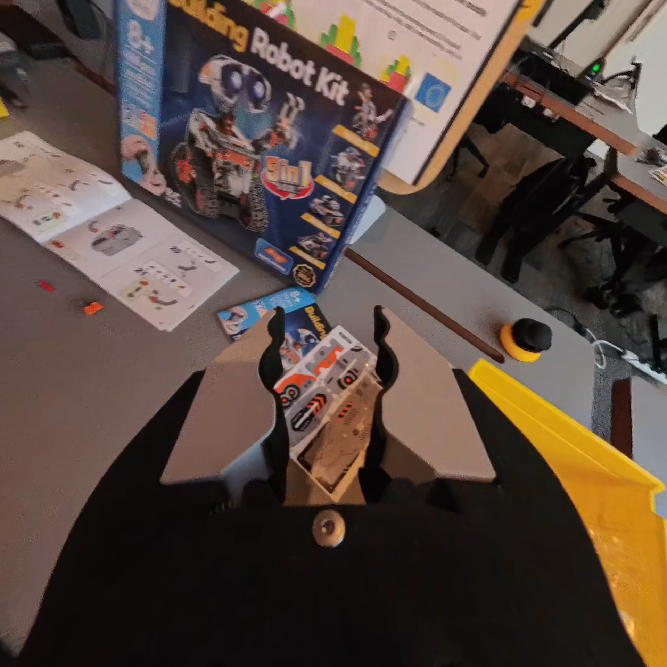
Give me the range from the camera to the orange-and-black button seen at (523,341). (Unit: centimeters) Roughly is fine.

42 centimeters

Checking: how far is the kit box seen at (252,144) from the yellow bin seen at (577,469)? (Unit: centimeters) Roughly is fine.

52 centimeters

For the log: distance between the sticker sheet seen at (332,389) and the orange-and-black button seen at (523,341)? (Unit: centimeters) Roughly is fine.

31 centimeters

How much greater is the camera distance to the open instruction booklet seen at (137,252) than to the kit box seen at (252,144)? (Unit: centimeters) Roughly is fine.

5 centimeters

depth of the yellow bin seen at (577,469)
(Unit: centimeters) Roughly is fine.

32 centimeters

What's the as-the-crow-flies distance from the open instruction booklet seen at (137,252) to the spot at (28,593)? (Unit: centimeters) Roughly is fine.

33 centimeters

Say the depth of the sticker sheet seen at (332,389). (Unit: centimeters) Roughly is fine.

34 centimeters

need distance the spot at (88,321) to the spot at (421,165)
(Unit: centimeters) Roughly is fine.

41 centimeters

